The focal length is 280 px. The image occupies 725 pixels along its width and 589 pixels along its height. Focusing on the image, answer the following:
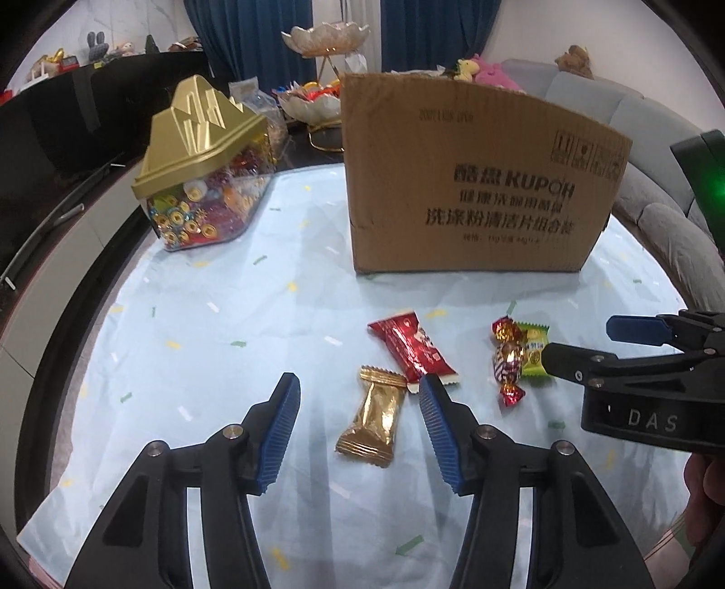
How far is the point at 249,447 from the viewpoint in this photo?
72 mm

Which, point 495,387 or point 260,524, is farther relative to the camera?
point 495,387

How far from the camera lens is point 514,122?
0.121m

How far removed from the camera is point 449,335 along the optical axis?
0.594 ft

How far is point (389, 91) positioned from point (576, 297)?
22.5 cm

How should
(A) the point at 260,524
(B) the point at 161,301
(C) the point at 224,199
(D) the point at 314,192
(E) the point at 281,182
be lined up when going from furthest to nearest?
(E) the point at 281,182 > (D) the point at 314,192 > (C) the point at 224,199 > (B) the point at 161,301 > (A) the point at 260,524

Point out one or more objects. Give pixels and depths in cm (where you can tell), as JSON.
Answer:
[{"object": "gold foil-wrapped snack", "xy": [374, 419], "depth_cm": 13.7}, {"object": "gold-lidded clear candy jar", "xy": [204, 168]}]

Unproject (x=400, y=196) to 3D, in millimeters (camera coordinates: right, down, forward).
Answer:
(27, -72, 167)

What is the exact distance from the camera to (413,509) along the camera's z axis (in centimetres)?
11.3

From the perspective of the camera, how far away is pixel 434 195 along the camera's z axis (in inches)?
6.54

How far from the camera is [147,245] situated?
1075 mm

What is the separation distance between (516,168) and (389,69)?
2643 millimetres

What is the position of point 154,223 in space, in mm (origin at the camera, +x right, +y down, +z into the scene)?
(-233, -96, 243)

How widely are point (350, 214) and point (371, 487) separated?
16.8cm

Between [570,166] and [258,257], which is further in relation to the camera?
[258,257]

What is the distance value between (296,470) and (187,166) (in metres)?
0.260

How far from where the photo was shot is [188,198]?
0.740 feet

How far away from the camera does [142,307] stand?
0.214 metres
